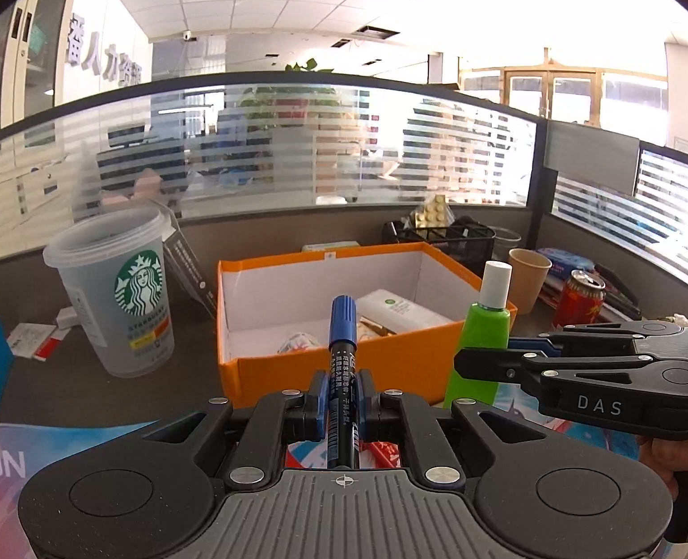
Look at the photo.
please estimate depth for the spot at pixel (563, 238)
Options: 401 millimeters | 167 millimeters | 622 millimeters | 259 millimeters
622 millimeters
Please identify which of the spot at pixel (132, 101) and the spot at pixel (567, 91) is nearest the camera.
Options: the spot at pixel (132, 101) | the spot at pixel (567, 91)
the spot at pixel (132, 101)
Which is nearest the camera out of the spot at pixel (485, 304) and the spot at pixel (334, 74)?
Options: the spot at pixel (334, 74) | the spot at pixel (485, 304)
the spot at pixel (485, 304)
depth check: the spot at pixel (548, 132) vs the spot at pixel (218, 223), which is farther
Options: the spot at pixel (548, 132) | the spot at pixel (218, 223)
the spot at pixel (548, 132)
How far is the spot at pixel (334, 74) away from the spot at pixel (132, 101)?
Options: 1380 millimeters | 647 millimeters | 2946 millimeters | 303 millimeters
303 millimeters
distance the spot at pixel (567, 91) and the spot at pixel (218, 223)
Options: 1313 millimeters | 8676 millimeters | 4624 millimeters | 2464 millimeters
4624 millimeters
